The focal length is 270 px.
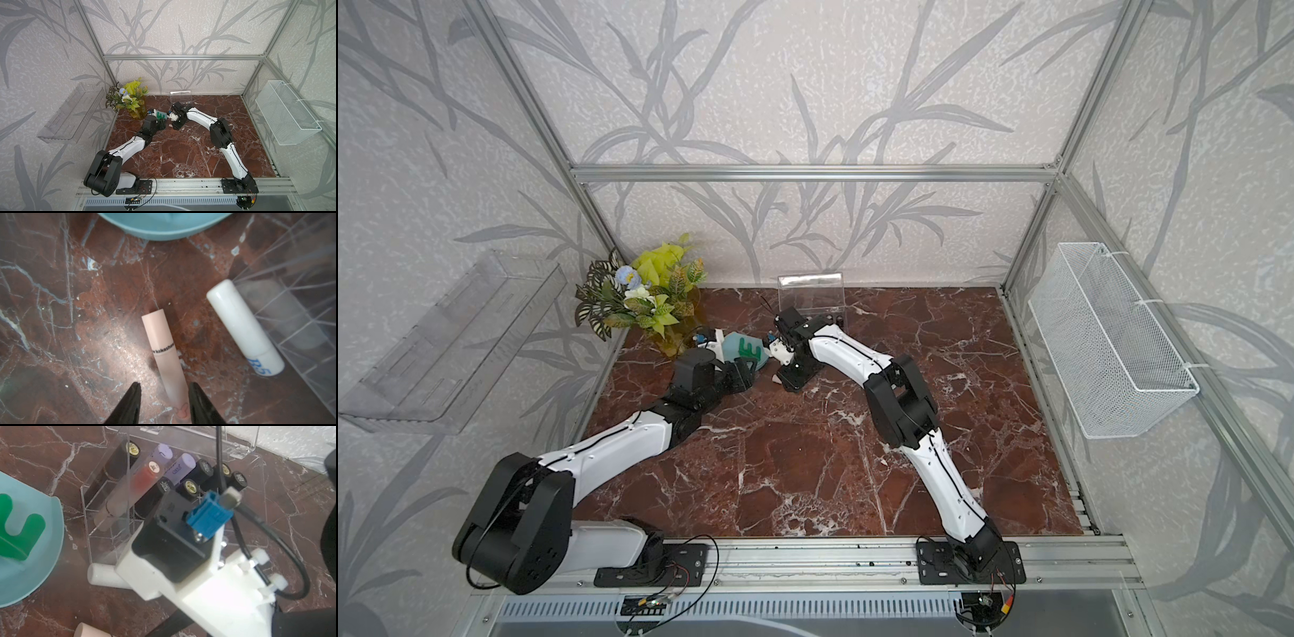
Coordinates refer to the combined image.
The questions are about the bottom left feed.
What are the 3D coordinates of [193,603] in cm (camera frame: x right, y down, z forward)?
(1.1, 3.3, 14.7)

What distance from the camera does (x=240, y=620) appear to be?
15.9 centimetres

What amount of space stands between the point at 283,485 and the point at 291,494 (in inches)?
0.85

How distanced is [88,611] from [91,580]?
0.025 metres

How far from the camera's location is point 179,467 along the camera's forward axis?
0.277 meters

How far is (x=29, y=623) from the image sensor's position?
0.644 ft

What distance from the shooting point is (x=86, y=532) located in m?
0.267

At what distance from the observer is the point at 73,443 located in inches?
12.03

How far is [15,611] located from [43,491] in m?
0.113

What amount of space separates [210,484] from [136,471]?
11.8 cm

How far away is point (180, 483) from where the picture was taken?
273mm

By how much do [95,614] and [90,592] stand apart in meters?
0.019

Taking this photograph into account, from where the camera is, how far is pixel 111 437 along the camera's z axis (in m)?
0.351

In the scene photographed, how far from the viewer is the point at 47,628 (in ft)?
0.672

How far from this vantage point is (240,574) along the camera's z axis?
6.42 inches

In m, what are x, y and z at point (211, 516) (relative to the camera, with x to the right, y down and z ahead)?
(0.018, -0.007, 0.140)

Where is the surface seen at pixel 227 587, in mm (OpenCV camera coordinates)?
(28, 27, 158)

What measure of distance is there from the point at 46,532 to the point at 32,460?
8.1 cm
